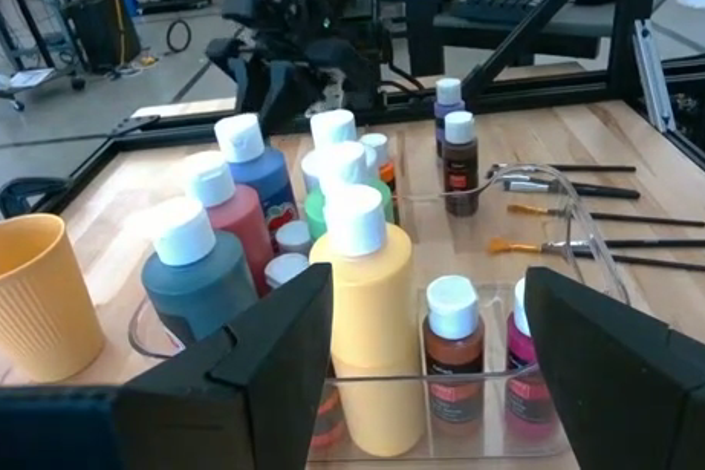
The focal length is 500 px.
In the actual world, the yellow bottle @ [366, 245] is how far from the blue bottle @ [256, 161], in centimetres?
13.0

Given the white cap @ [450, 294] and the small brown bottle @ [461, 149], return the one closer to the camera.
white cap

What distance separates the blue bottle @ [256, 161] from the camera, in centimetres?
31.8

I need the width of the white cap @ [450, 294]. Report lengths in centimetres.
2.5

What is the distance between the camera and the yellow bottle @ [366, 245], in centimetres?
22.1

